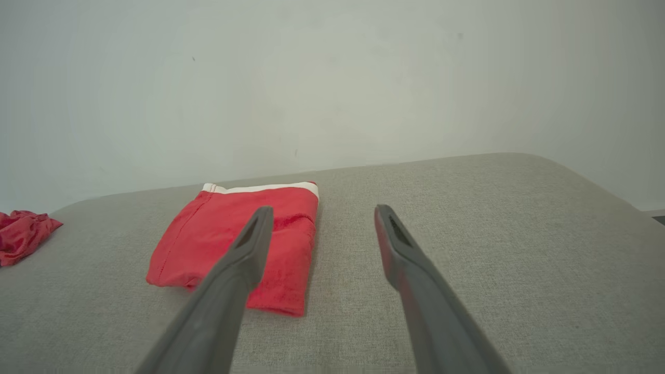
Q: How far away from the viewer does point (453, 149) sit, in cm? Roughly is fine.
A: about 60 cm
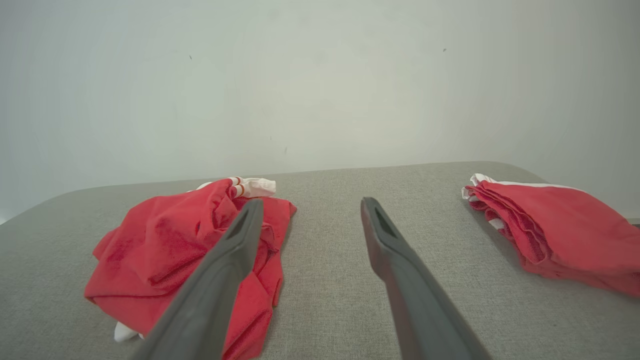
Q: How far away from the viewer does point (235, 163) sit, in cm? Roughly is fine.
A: about 67 cm
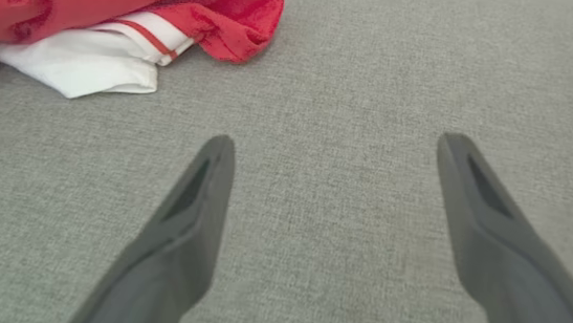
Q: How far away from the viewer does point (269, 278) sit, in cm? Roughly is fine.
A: about 18 cm
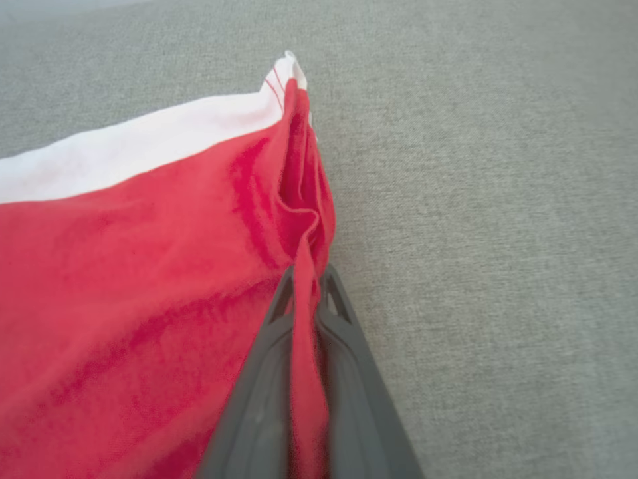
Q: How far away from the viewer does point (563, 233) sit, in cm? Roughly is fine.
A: about 13 cm
